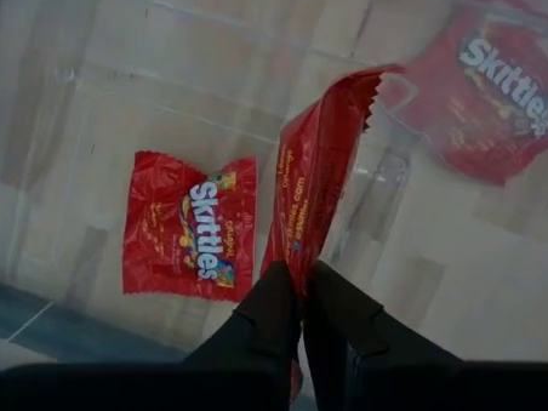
Prompt: Please tell me the depth of point (72, 101) as seen from the camera. (Unit: cm)
Response: ~21.0 cm

Prompt: Please tell me the depth of point (377, 246) as seen from the camera. (Unit: cm)
Response: ~21.9 cm

Prompt: Please tell me the depth of point (449, 274) as seen from the camera. (Unit: cm)
Response: ~22.1 cm

Prompt: Please tell me the depth of the red candy packet at (318, 171) as seen from the camera. (Unit: cm)
Response: ~9.2 cm

Prompt: Please tell me the depth of point (109, 203) as seen from the camera. (Unit: cm)
Response: ~21.8 cm

Prompt: Please tell me the depth of point (443, 173) as seen from the camera. (Unit: cm)
Response: ~21.3 cm

Prompt: Distance between point (443, 173) and the red candy packet at (318, 171) please
(Unit: cm)
Response: ~14.5 cm

Prompt: Find the depth of point (389, 294). (Unit: cm)
Response: ~22.3 cm

